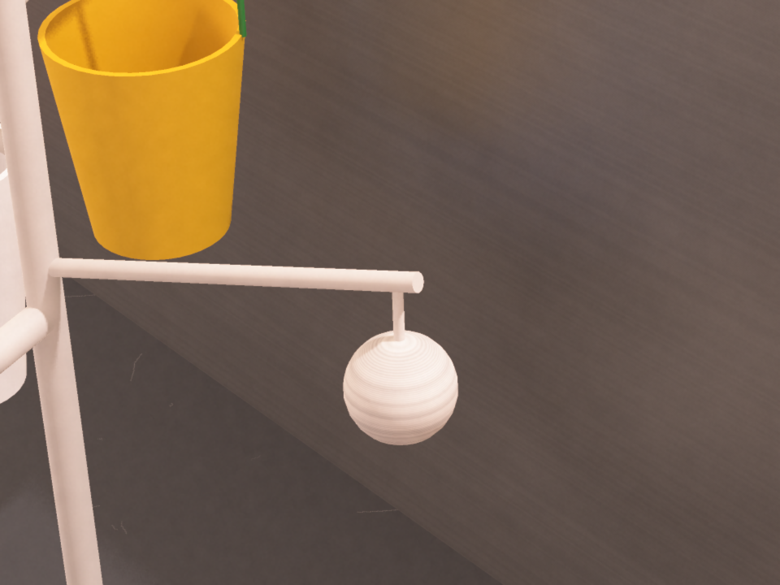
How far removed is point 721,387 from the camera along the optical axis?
88.4 centimetres

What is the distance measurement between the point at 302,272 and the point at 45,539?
0.378m

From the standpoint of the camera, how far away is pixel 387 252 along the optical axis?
1033 mm

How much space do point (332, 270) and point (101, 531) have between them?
38.0 centimetres

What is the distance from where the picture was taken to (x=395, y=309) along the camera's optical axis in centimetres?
76.3

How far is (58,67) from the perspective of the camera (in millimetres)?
918

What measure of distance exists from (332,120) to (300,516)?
0.208 metres

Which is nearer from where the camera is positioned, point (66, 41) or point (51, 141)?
point (66, 41)

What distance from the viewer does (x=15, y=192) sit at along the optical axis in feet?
2.696

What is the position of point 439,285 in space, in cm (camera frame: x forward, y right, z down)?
(101.0, 2.2, -0.3)

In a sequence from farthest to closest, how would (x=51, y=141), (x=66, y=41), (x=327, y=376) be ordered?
1. (x=51, y=141)
2. (x=327, y=376)
3. (x=66, y=41)

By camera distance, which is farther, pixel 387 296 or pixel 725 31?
pixel 387 296

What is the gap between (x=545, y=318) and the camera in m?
0.957

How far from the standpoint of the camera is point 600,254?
0.912 metres

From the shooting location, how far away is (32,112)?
0.805 metres

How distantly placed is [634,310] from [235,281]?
0.629 feet

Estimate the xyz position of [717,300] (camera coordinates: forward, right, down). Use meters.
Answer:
(0.866, 0.126, 0.003)
